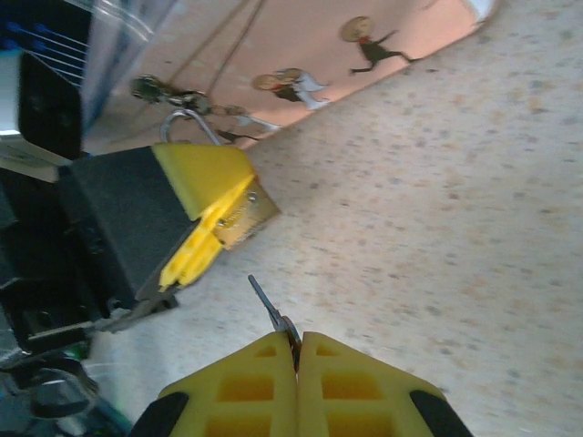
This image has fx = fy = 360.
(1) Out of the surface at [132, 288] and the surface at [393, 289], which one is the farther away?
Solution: The surface at [393, 289]
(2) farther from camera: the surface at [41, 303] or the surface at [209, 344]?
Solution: The surface at [209, 344]
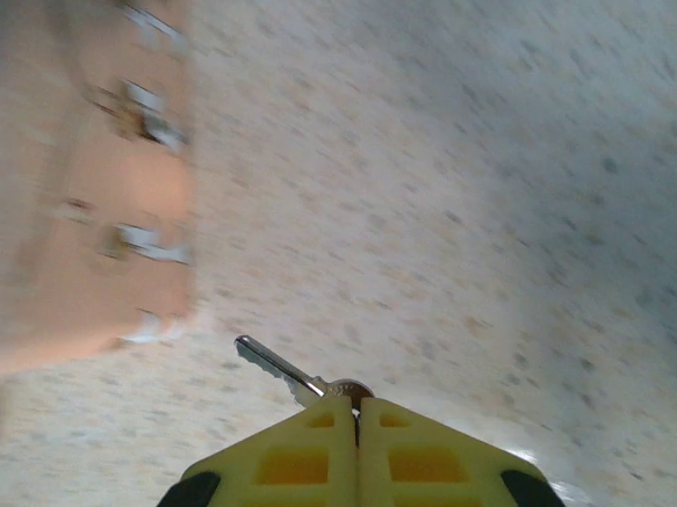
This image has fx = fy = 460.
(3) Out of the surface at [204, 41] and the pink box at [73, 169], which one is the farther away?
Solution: The surface at [204, 41]
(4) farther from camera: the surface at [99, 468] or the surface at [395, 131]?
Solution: The surface at [99, 468]
